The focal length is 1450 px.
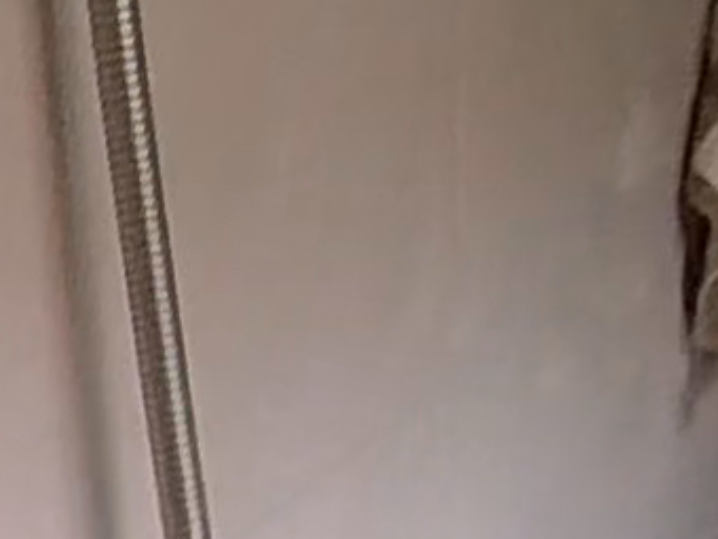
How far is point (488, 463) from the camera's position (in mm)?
1127

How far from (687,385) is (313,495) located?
304 millimetres

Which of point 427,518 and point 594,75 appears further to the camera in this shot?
point 427,518

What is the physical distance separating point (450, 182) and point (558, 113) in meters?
0.10

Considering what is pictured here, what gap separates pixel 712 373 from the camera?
1113 mm

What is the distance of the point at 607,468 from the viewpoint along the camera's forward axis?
1154mm

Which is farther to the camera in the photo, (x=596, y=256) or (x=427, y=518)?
(x=427, y=518)

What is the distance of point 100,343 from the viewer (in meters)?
0.43

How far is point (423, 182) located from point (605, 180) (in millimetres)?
149

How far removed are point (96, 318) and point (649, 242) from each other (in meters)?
0.65

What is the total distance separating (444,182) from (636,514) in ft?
1.06

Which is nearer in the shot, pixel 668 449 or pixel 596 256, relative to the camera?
pixel 596 256

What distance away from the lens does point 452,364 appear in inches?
44.07

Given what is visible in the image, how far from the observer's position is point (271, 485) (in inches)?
47.32

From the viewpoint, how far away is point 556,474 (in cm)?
113.3

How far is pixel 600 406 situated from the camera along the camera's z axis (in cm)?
111.1

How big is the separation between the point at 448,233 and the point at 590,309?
0.389 feet

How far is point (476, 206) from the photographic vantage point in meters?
1.08

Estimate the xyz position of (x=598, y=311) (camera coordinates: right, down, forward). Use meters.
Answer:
(0.169, 0.029, 1.057)

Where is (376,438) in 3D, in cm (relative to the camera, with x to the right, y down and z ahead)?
(1.4, 13.4, 116.7)

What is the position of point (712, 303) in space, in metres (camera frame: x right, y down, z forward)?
(0.247, 0.023, 1.056)
